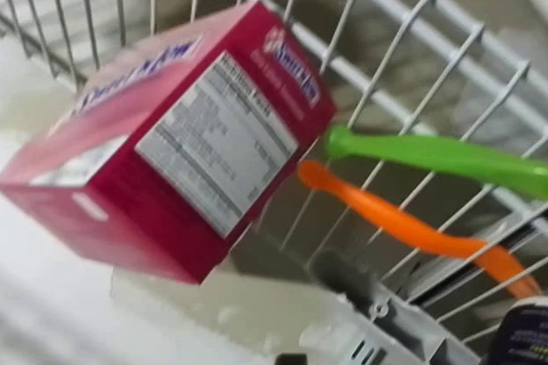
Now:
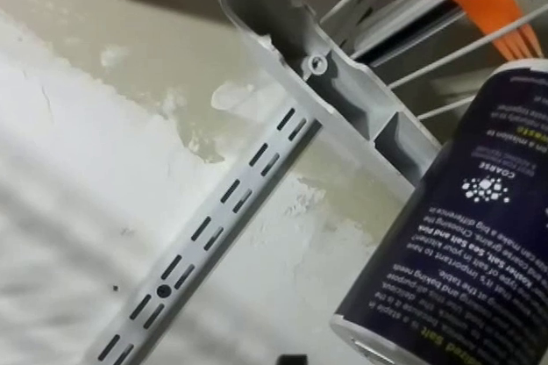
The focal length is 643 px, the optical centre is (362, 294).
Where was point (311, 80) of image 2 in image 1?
[377, 320]
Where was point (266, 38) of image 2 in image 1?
[342, 295]
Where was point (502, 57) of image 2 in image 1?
[514, 297]
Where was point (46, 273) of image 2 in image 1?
out of view
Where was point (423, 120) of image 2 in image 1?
[466, 343]
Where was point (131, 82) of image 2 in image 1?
[239, 332]
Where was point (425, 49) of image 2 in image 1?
[461, 292]
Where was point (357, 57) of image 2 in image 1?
[410, 301]
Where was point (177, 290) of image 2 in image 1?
out of view
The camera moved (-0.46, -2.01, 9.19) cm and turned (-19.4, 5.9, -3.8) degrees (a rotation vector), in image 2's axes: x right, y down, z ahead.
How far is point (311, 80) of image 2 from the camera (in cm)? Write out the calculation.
Match in image 1: (377, 320)
Lens distortion: small
Without the rotation = (377, 320) rotated by (19.4, -5.9, 3.8) degrees = (315, 95)
Shift in y = 95 − 80 = 15 px
Pixels from centre = 95 − 294 = -199 px
Depth = (focal length × move down − pixels from centre × move ahead) / shift = (643 × (-2.01) − (-199) × 9.19) / 15 = (-1292.43 − (-1828.81)) / 15 = 536.38 / 15 = 35.8 cm
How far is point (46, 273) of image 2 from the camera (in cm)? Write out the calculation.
Match in image 1: out of view, so can't triangulate
Estimated depth ≈ 40.3 cm
